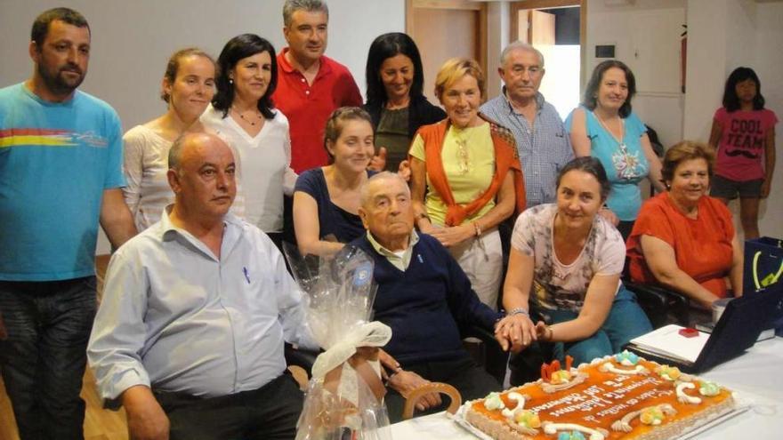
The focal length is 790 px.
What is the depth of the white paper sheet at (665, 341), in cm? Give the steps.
Opposite edges: (631, 339), (698, 357)
Physical size: about 20.2 cm
Size in pixels = sqrt((698 - 631)^2 + (357 - 339)^2) = 69 px
Depth = focal length * physical size / size in pixels = 790 * 20.2 / 69 = 231.3 cm
